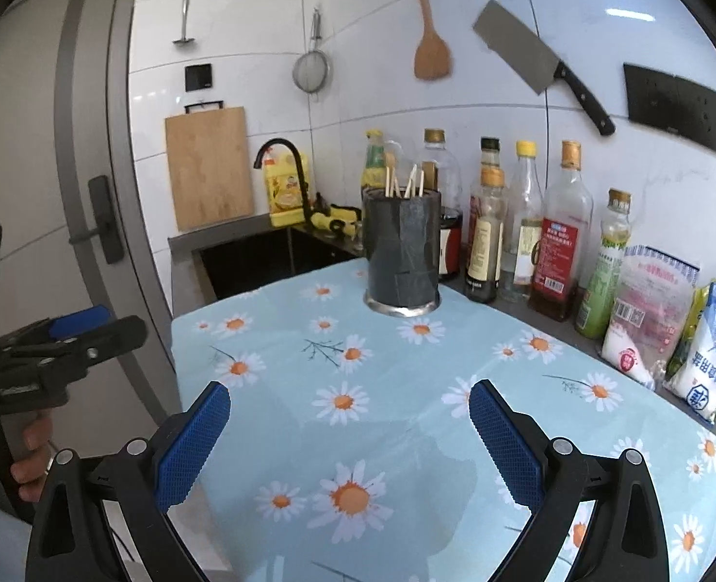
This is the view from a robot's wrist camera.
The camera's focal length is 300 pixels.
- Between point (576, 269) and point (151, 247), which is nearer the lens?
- Point (576, 269), by the look of it.
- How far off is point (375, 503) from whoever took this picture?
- Point (375, 503) sits about 18 centimetres away.
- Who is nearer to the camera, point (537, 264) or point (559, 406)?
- point (559, 406)
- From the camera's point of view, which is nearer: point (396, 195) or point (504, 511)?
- Point (504, 511) sits closer.
